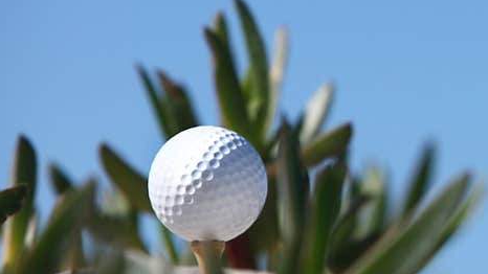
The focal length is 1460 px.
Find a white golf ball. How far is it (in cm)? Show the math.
Position in the image: (207, 184)
Opposite edges: (149, 178), (267, 190)
Size in pixels = √((267 - 149)² + (190 - 178)²) = 119 px
True size ≈ 4.5 cm
Distance = focal length × true size / size in pixels = 1460 × 4.5 / 119 = 55.2 cm
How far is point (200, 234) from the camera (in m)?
0.55
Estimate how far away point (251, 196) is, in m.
0.56
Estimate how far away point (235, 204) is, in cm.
54.7
